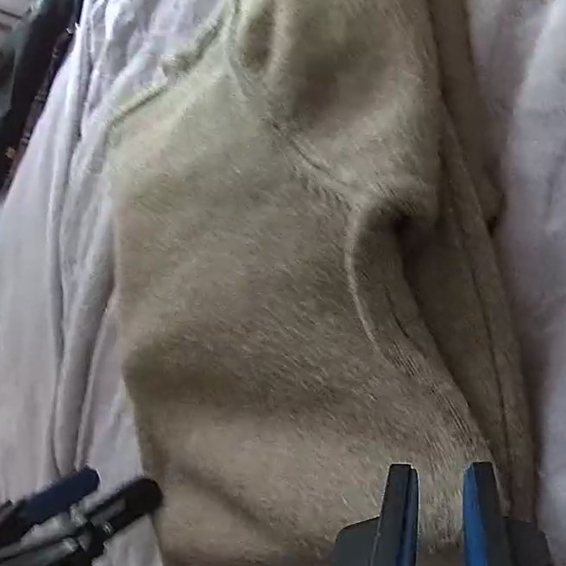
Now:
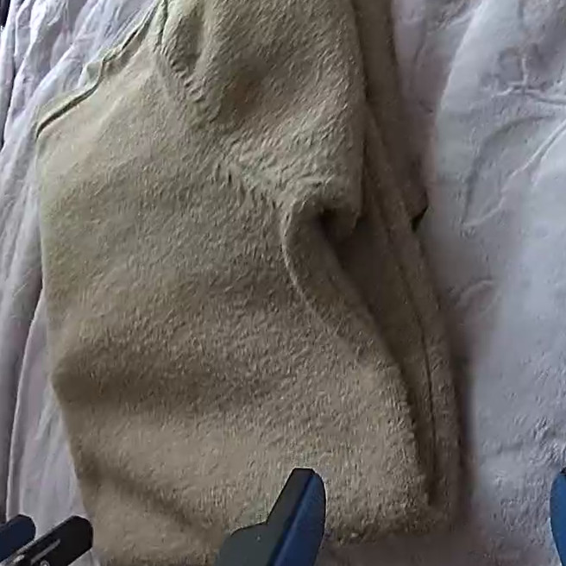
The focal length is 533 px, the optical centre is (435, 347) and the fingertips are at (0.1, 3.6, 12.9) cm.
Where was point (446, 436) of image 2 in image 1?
[519, 450]
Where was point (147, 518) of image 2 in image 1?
[211, 513]
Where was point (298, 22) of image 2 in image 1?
[371, 19]
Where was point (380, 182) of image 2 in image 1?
[455, 183]
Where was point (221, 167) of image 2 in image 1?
[293, 165]
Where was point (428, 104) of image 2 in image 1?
[506, 103]
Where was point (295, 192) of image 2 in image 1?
[369, 193]
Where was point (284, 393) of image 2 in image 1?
[355, 399]
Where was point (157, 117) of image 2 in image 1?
[229, 113]
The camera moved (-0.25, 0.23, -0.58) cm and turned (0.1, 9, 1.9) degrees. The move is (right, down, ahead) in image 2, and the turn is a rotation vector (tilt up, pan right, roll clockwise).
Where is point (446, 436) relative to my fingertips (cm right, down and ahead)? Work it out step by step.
Match in image 1: (519, 450)
Lens distortion: too large to triangulate
Depth ~ 16.6 cm
Right of the camera = (x - centre x) * depth / focal length = (446 - 435) * 16.6 / 533 = 0.3 cm
Down from the camera = (y - centre y) * depth / focal length = (436 - 347) * 16.6 / 533 = 2.8 cm
Offset = (right, down, depth) - fingertips = (0.3, 2.8, 16.6) - (0.1, 3.6, 12.9) = (0.2, -0.8, 3.7) cm
If I closed now, would that point be between the fingertips? no
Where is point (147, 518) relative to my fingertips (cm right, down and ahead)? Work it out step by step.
Match in image 1: (211, 513)
Lens distortion: too large to triangulate
Depth ~ 20.4 cm
Right of the camera ~ -12.8 cm
Down from the camera ~ 7.7 cm
Offset = (right, down, depth) - fingertips = (-12.8, 7.7, 20.4) - (0.1, 3.6, 12.9) = (-12.9, 4.1, 7.5) cm
If I closed now, would that point be between the fingertips? no
